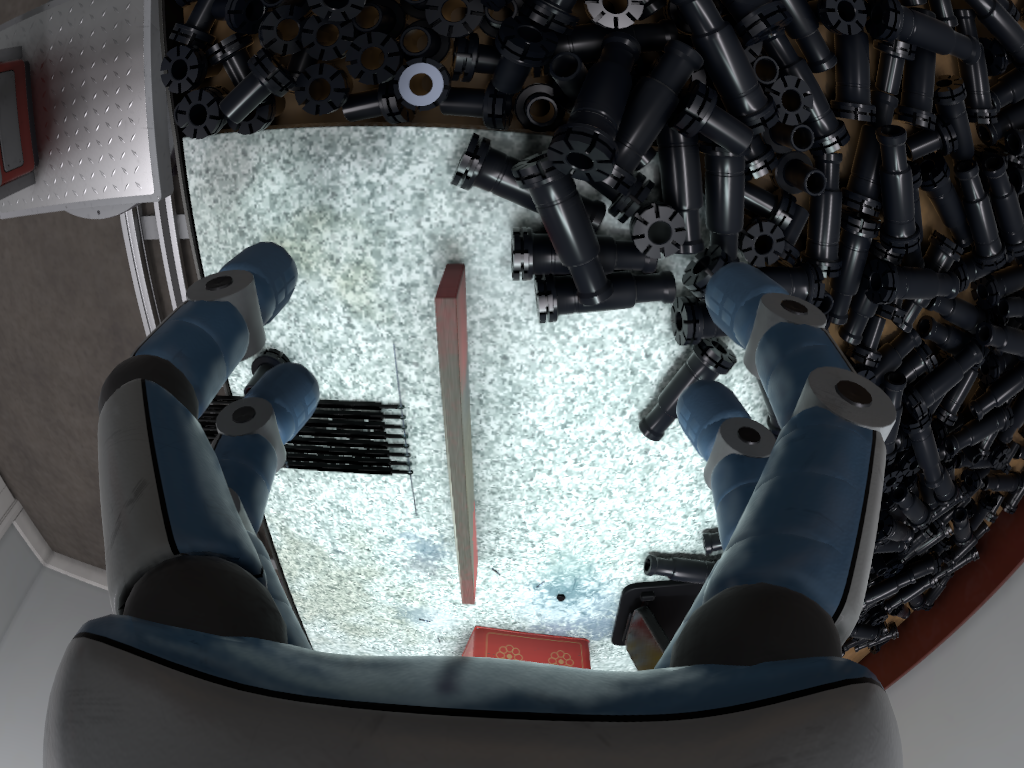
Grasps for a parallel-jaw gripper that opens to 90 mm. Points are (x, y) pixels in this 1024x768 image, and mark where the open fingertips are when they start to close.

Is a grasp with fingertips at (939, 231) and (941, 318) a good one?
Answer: Yes

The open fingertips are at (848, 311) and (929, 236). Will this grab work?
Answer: Yes

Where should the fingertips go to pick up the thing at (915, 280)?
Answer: [[833, 257], [929, 182]]

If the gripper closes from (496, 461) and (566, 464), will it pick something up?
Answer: No

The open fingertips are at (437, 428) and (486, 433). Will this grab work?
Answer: Yes

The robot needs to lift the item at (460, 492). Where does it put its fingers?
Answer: [[436, 455], [488, 456]]

